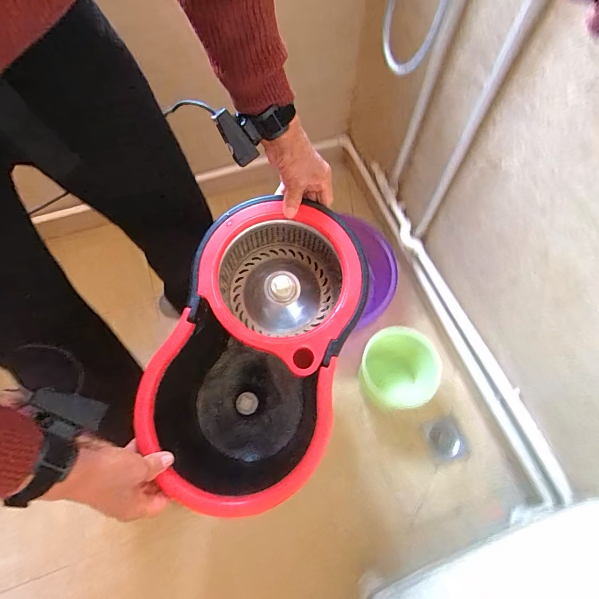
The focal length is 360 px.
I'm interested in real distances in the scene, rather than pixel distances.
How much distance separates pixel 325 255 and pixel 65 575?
87.5 centimetres

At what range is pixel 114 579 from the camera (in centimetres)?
76.7

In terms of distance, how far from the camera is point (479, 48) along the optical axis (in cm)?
57.6

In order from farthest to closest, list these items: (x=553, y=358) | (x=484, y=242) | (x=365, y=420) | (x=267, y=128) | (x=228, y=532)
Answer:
1. (x=365, y=420)
2. (x=228, y=532)
3. (x=484, y=242)
4. (x=553, y=358)
5. (x=267, y=128)

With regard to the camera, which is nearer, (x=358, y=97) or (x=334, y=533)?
(x=334, y=533)

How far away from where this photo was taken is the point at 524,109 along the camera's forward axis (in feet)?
1.792

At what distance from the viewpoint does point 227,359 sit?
2.277ft

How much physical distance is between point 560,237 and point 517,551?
0.594 meters

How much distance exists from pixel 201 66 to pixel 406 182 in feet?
1.781

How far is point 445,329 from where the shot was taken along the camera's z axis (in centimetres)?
94.2

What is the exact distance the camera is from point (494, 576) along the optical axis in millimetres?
692

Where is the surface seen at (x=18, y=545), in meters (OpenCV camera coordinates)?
(-0.629, 0.551, 0.802)

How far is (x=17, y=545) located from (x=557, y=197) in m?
1.271

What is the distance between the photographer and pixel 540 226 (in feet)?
1.947

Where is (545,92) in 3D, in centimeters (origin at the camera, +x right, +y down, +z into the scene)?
(34.3, -28.9, 50.1)

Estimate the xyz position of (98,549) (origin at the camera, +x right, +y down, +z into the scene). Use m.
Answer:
(-0.442, 0.548, 0.786)

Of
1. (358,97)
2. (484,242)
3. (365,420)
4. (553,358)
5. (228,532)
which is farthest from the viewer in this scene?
(358,97)

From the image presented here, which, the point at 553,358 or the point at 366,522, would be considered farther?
the point at 366,522

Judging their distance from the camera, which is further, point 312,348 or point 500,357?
point 500,357

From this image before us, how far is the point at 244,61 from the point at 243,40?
0.061 feet

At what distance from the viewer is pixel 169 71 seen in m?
0.753

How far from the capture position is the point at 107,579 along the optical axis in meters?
0.764

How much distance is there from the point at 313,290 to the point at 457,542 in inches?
25.12
